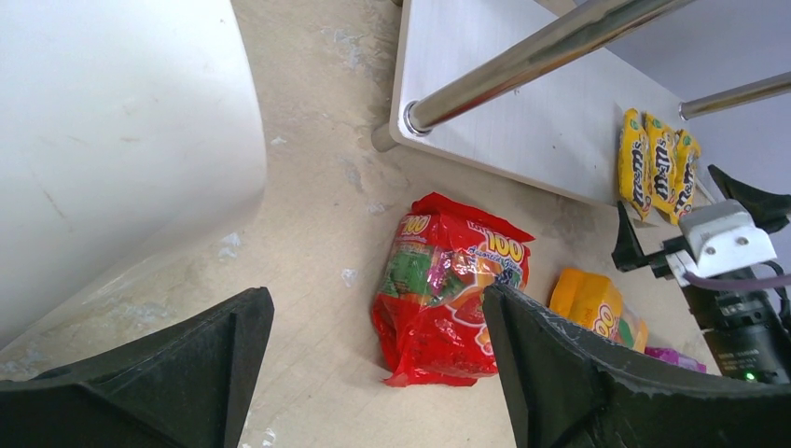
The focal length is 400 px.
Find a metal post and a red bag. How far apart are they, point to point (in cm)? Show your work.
Metal post: at (603, 19), depth ~ 18.9 cm
Red bag: at (460, 251), depth ~ 33.4 cm
Offset in the image plane ~ 12.8 cm
Depth offset = 33.4 - 18.9 = 14.5 cm
Straight-line distance = sqrt(offset in the image plane**2 + depth offset**2) = sqrt(12.8**2 + 14.5**2) = 19.3 cm
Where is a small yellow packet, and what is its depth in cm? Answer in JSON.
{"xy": [632, 153], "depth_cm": 46.9}
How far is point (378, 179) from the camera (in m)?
0.387
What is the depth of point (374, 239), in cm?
38.1
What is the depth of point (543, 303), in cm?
49.7
